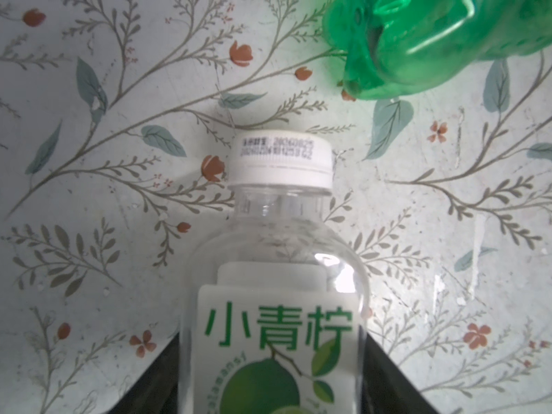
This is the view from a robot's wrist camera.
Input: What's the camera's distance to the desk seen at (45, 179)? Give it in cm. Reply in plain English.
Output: The desk seen at (45, 179) is at a depth of 10.8 centimeters.
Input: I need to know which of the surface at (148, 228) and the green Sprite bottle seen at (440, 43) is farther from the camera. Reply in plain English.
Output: Of the surface at (148, 228) and the green Sprite bottle seen at (440, 43), the one farther from the camera is the surface at (148, 228).
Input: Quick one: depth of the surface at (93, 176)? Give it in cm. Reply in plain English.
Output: The surface at (93, 176) sits 10.9 centimeters from the camera.
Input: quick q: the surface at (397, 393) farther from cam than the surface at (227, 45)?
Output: No
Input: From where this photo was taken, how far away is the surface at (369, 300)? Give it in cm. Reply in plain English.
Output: Relative to the camera, the surface at (369, 300) sits at a depth of 11.8 centimeters.
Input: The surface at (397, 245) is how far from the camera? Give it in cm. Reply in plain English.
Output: The range from the camera to the surface at (397, 245) is 12.1 centimeters.
